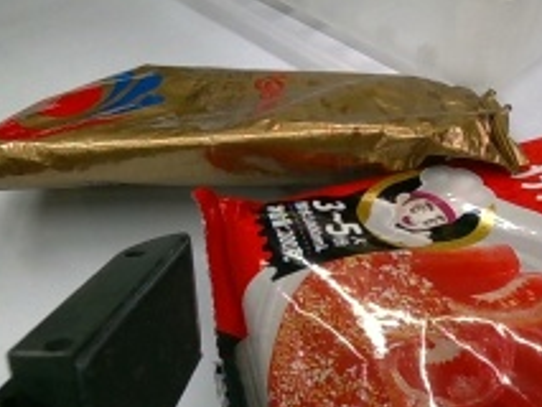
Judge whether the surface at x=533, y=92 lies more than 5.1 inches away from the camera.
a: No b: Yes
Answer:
b
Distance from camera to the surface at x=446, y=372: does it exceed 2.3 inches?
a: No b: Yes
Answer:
b
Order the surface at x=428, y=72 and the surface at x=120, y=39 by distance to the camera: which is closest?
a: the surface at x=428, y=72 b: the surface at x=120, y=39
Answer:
a
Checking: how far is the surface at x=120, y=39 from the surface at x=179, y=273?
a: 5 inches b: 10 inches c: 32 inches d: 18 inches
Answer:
b
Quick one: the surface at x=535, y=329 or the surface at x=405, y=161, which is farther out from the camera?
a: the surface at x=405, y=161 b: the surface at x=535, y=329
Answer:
a
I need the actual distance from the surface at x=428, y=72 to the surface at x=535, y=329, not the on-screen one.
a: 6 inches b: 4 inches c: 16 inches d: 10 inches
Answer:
a
